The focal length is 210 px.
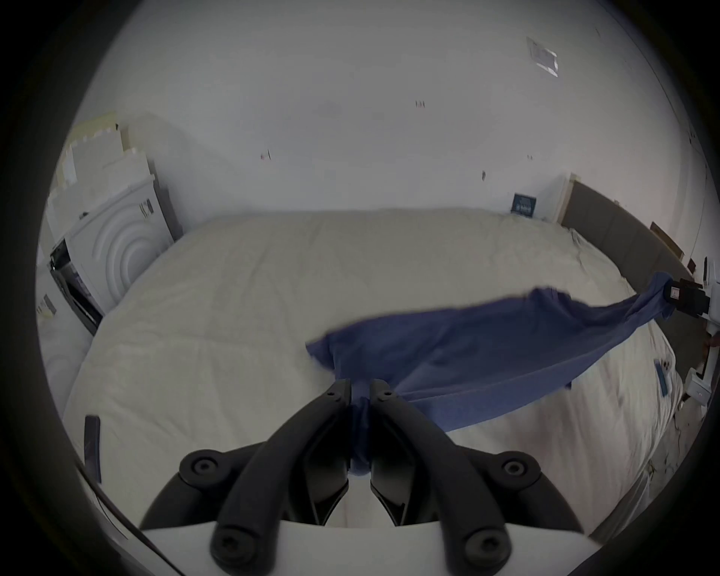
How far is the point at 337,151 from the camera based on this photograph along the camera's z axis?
752 mm

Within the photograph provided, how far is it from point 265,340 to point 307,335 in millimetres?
79

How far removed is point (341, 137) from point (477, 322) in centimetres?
81.5

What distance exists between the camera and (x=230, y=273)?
50.0 centimetres

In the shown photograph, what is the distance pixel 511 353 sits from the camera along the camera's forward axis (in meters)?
0.303

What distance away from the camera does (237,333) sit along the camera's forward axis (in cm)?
35.8

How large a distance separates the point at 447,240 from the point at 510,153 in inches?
26.15

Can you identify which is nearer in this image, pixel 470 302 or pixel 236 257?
pixel 470 302

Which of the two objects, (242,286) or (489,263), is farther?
(489,263)

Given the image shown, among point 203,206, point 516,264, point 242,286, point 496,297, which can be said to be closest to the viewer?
point 496,297

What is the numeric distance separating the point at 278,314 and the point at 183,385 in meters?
0.236

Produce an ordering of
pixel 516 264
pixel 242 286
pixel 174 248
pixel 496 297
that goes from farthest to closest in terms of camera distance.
pixel 174 248, pixel 516 264, pixel 242 286, pixel 496 297

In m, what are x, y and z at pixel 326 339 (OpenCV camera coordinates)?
(-0.057, 0.085, 0.344)

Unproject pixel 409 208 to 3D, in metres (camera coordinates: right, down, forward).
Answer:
(0.224, -0.366, 0.913)

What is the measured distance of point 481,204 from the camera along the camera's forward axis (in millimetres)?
901

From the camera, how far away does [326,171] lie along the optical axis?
80.6 centimetres

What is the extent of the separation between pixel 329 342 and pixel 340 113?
0.832m

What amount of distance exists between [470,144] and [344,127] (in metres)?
0.546

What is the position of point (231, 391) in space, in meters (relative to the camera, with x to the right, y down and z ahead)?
(-0.204, 0.164, 0.272)

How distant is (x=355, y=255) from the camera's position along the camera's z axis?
561 mm

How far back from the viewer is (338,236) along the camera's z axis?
0.653 m

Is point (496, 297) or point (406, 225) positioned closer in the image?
point (496, 297)

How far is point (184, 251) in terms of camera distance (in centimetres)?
61.4
